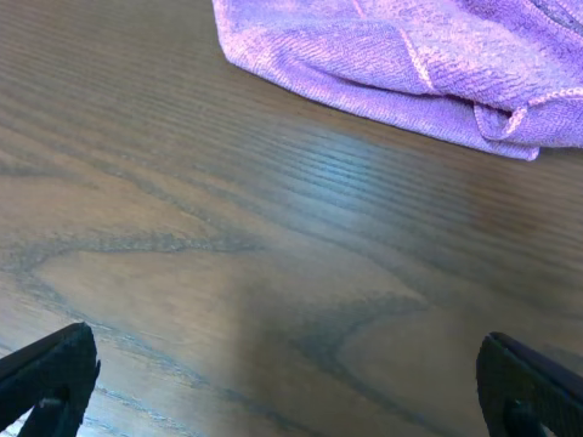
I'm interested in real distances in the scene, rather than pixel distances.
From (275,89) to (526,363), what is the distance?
0.616 ft

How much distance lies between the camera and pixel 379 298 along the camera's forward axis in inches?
7.03

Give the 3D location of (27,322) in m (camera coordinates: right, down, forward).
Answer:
(-0.112, 0.044, 0.164)

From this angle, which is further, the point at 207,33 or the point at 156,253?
the point at 207,33

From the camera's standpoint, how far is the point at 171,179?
0.197 meters

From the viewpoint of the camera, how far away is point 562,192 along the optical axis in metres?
0.208

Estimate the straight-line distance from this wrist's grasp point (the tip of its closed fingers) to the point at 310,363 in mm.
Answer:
75

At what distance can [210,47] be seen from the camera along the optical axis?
0.236 metres

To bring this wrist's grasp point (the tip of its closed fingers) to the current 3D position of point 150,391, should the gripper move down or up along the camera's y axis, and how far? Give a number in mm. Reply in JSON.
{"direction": "down", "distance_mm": 35}

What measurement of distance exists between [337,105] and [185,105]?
84 mm

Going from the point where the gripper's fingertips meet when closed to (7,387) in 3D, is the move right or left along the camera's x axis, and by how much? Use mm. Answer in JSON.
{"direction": "left", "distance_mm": 46}

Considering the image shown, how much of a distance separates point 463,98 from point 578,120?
0.054 meters

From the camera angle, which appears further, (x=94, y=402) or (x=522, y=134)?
(x=522, y=134)

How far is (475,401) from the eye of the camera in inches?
6.40

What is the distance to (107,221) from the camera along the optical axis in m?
0.185

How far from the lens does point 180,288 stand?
0.572 ft

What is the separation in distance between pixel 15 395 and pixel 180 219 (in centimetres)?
12.5

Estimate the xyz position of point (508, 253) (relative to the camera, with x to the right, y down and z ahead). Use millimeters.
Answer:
(105, 17, 192)

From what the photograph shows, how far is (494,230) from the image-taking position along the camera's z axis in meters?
0.196

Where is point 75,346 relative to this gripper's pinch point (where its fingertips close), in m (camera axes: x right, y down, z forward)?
(-0.046, -0.006, -0.009)

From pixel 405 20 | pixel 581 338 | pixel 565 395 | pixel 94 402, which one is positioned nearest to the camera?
pixel 565 395

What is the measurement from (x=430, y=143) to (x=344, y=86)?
0.185 feet

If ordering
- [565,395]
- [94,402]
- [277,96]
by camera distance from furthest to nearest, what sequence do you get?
[277,96] > [94,402] > [565,395]

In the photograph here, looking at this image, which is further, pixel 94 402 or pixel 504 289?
pixel 504 289

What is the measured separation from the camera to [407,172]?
0.207m

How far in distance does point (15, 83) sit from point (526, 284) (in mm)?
288

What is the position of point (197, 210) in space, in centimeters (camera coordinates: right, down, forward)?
(-4.6, -0.4, 19.1)
